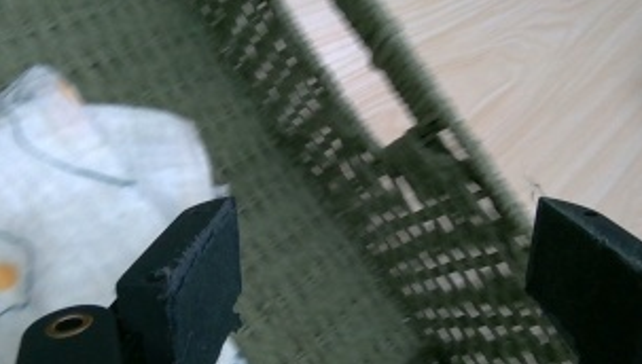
At what distance from the camera does the point at (85,235) appear?
a) 36.5 cm
b) 16.9 cm
c) 24.9 cm
d) 53.7 cm
b

What's the camera depth reading for the point at (159,265)?
a) 7.3 cm
b) 10.2 cm
a

Tell me how far into the scene the point at (462,81) sits, measured from the camera.
a) 34.5 cm
b) 7.9 cm
c) 16.5 cm
a

From where this photo was taken, how far away is the point at (393,276)?
a) 35.9 cm
b) 24.3 cm
c) 53.2 cm
d) 16.4 cm
b

How much is the distance from the point at (1,56) to the point at (272,49)?
a) 12.1 cm
b) 6.1 cm
a

Camera-to-point at (284,79) range?
a) 22.8 cm
b) 92.4 cm
c) 45.9 cm
a

